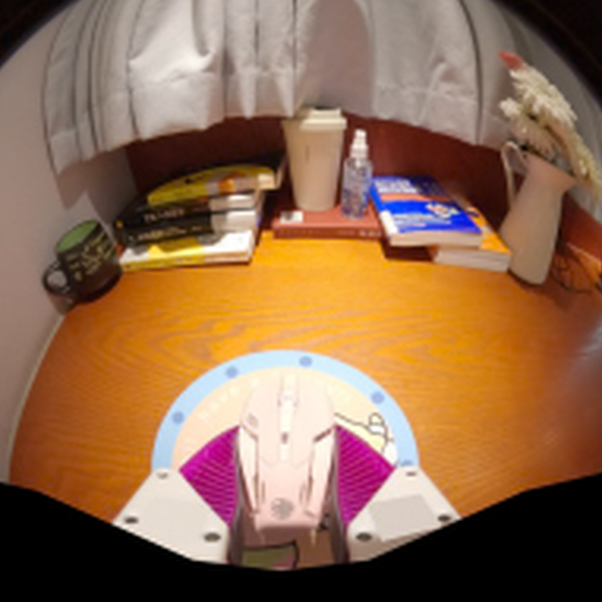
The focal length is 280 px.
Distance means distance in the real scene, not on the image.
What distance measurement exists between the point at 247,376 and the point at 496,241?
1.383 feet

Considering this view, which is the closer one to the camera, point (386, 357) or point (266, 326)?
point (386, 357)

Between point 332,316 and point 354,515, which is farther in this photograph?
point 332,316

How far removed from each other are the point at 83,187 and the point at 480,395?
623 millimetres

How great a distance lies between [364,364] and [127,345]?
259mm

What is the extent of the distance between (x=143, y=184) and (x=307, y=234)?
0.383m

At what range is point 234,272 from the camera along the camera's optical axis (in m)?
0.352

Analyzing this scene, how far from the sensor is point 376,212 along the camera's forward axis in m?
0.399

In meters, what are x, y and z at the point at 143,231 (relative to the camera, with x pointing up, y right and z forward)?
(0.110, -0.236, 0.361)

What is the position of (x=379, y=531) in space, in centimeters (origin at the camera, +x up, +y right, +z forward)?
(-6.8, 2.6, 5.8)

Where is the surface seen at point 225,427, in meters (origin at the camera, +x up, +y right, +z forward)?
(-0.105, -0.062, 0.207)

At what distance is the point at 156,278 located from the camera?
351mm

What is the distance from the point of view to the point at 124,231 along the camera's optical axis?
36.2cm

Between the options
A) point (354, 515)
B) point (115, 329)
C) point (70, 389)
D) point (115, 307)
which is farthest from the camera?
point (115, 307)

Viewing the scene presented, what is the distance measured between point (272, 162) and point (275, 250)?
15.2 centimetres

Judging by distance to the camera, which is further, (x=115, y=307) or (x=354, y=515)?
(x=115, y=307)

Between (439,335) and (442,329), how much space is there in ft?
0.037

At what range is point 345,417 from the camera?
0.212 m

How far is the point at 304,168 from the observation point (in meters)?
0.364

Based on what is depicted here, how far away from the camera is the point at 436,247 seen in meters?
0.348

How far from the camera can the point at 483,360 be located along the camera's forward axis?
0.811ft

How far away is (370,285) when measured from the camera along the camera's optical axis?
330 mm

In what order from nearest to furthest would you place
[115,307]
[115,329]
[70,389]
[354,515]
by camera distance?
[354,515]
[70,389]
[115,329]
[115,307]
